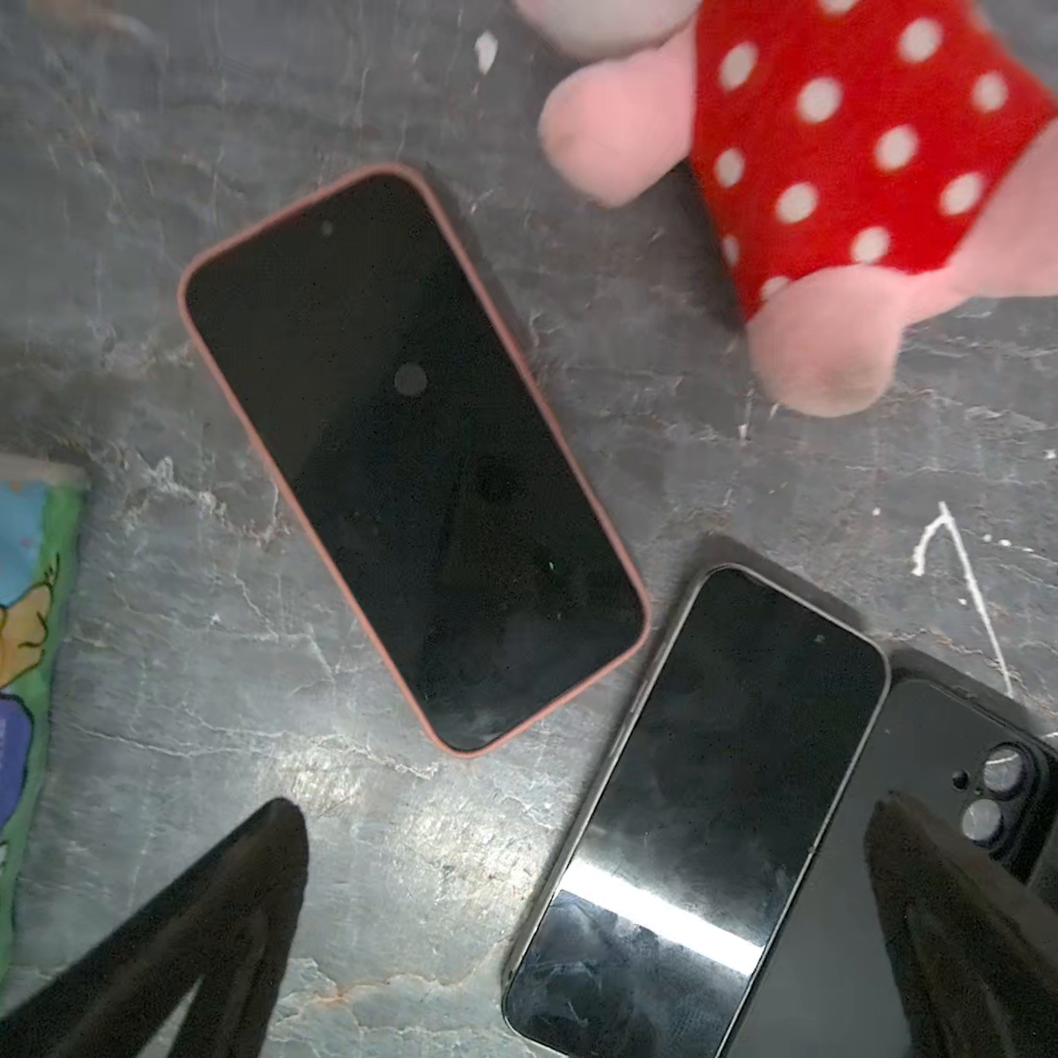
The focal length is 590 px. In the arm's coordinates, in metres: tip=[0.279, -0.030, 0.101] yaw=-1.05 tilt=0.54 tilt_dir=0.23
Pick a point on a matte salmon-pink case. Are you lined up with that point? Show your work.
Matte salmon-pink case: at (565, 687)
Where the gripper would land: (543, 702)
Gap right in the picture ≈ 0.006 m
Gap up in the picture ≈ 0.003 m
Picture right, in the arm's axes = (cos(yaw), sin(yaw)) = (cos(-1.05), sin(-1.05)) = (0.498, -0.867)
Picture up, in the arm's axes = (-sin(yaw), cos(yaw)) = (0.867, 0.498)
Move = gap right × picture right + gap up × picture up = 0.006 × (0.498, -0.867) + 0.003 × (0.867, 0.498) = (0.006, -0.004) m
Target = tip + move = (0.279, -0.030) + (0.006, -0.004) = (0.285, -0.034) m
Distance to move = √(0.006² + (-0.004)²) = 0.007 m
Lined up (within 0.02 m)? 0.007 < 0.02, so yes
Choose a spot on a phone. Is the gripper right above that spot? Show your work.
Phone: at (414, 458)
Where the gripper would land: (543, 702)
Gap right in the picture ≈ -0.037 m
Gap up in the picture ≈ 0.066 m
Picture right, in the arm's axes = (cos(yaw), sin(yaw)) = (cos(-1.05), sin(-1.05)) = (0.498, -0.867)
Picture up, in the arm's axes = (-sin(yaw), cos(yaw)) = (0.867, 0.498)
Move = gap right × picture right + gap up × picture up = -0.037 × (0.498, -0.867) + 0.066 × (0.867, 0.498) = (0.039, 0.065) m
Target = tip + move = (0.279, -0.030) + (0.039, 0.065) = (0.318, 0.035) m
Distance to move = √(0.039² + 0.065²) = 0.076 m
Lined up (within 0.02 m)? 0.076 ≥ 0.02, so no
